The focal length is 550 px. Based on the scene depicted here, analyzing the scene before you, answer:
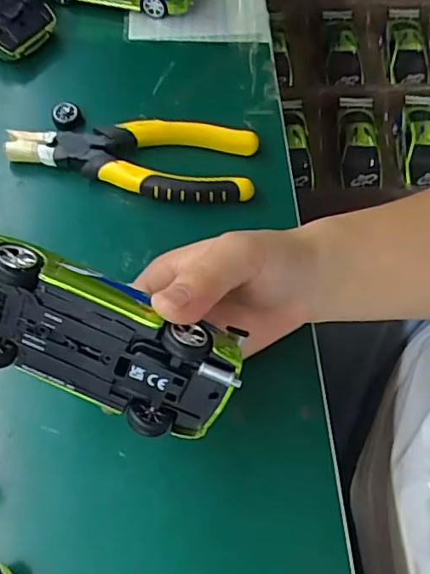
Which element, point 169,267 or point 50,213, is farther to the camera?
point 50,213

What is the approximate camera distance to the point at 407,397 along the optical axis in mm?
392

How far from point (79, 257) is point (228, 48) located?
202mm

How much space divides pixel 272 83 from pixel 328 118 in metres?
0.269

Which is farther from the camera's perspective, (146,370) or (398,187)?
(398,187)

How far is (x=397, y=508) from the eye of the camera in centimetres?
35.3

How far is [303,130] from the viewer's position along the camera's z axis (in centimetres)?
65.0

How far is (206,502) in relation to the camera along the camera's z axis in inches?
11.52

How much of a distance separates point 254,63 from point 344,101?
292 millimetres

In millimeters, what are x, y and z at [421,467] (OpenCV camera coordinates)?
(133, 116, 352)

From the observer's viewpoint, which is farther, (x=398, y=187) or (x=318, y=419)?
(x=398, y=187)

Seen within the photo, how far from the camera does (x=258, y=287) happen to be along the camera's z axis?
10.27 inches

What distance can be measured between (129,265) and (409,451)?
0.722 feet

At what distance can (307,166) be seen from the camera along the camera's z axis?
0.646 metres

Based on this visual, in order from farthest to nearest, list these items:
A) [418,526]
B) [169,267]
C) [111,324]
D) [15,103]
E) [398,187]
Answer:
[398,187] → [15,103] → [418,526] → [169,267] → [111,324]

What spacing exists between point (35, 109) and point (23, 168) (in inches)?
2.02

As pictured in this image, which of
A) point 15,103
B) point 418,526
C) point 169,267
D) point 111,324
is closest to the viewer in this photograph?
point 111,324

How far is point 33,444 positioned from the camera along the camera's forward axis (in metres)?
0.300

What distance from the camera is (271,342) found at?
310mm

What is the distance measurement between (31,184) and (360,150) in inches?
16.04

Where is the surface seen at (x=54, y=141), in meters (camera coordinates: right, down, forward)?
(-0.106, -0.096, 0.370)

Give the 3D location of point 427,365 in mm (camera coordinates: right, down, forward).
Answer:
(155, 57, 402)

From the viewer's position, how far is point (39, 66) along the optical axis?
42.4 cm
